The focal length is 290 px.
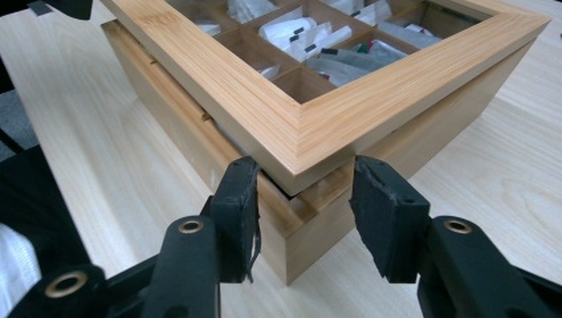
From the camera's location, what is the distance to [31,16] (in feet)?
1.293

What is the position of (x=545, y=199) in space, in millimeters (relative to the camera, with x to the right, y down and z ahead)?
(189, 29, 204)

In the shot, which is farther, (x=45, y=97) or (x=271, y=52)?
(x=45, y=97)

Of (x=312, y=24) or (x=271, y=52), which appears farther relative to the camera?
(x=312, y=24)

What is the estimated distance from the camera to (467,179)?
0.216 metres

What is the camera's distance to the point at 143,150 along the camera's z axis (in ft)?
0.791

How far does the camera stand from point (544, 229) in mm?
190

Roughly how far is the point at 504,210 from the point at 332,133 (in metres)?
0.179

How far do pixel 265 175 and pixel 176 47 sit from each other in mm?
88

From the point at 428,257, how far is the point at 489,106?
26.2cm

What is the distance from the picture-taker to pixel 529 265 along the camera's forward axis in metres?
0.177

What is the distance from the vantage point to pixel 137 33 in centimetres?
17.9

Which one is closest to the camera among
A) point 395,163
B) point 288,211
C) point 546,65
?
point 288,211

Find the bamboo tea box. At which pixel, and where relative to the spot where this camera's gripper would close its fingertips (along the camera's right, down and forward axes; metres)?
(424, 133), offset (0.072, -0.021, 0.049)

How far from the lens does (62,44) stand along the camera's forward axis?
34.9 centimetres

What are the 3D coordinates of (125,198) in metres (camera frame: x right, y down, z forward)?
(-0.115, 0.029, 0.213)

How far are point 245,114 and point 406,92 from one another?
7.1 centimetres

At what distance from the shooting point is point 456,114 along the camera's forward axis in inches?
7.40
